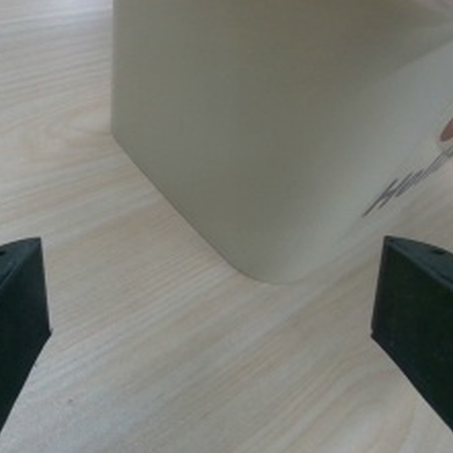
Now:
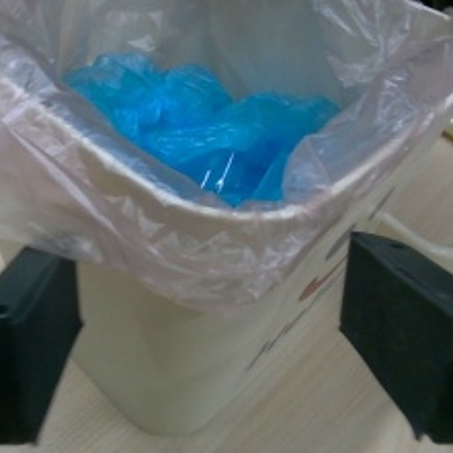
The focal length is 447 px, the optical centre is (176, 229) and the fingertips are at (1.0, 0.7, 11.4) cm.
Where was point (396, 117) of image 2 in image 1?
out of view
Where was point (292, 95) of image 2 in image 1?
out of view
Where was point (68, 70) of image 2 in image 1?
out of view
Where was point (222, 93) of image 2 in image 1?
out of view
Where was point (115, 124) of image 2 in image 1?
out of view
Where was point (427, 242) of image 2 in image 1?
out of view
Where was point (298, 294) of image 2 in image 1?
[442, 125]
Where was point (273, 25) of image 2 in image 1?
out of view
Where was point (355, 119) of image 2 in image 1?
out of view
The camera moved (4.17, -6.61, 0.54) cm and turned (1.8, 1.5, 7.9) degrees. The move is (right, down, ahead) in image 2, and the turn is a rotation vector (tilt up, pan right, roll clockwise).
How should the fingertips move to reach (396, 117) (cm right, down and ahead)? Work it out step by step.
Same point in image 1: out of view, so can't triangulate
Depth ≈ 11.1 cm
Right of the camera = (x - centre x) · depth / focal length = (396 - 176) · 11.1 / 447 = 5.5 cm
Down from the camera = (y - centre y) · depth / focal length = (117 - 229) · 11.1 / 447 = -2.8 cm
Offset = (right, down, depth) - fingertips = (5.5, -2.8, 11.1) - (1.0, 0.7, 11.4) = (4.5, -3.5, -0.3) cm
Between the fingers? no
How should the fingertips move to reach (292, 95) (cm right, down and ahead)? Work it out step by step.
Same point in image 1: out of view, so can't triangulate
Depth ≈ 21.6 cm
Right of the camera = (x - centre x) · depth / focal length = (292 - 176) · 21.6 / 447 = 5.6 cm
Down from the camera = (y - centre y) · depth / focal length = (95 - 229) · 21.6 / 447 = -6.5 cm
Offset = (right, down, depth) - fingertips = (5.6, -6.5, 21.6) - (1.0, 0.7, 11.4) = (4.6, -7.2, 10.2) cm
Between the fingers? no
